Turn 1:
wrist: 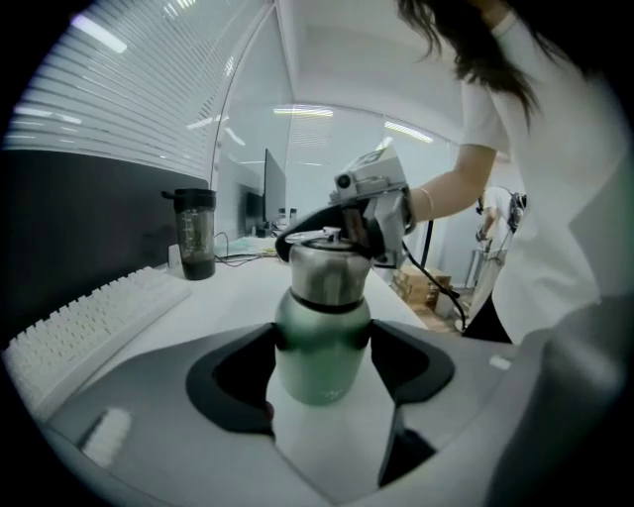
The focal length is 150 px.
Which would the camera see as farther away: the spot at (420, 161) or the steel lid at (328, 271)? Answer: The spot at (420, 161) is deeper.
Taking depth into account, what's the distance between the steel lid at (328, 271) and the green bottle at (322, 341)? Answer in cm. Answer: roughly 4.6 cm
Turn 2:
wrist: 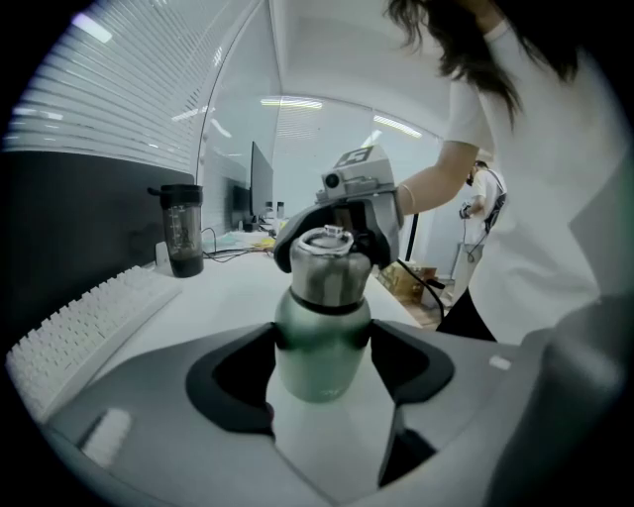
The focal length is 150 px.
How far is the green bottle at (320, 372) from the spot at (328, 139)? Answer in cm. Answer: Straight line: 202.7 cm.
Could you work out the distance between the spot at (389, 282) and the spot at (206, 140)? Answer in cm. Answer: Straight line: 194.4 cm.
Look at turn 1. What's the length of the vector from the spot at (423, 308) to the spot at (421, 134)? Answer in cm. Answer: Approximately 232.4 cm.
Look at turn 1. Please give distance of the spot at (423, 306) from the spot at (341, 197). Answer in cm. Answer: 185.0 cm
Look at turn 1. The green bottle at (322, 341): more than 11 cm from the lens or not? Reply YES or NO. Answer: NO.
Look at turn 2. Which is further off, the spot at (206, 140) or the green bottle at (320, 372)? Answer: I'd go with the spot at (206, 140).
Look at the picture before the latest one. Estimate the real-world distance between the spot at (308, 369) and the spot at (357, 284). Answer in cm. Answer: Roughly 7.4 cm.
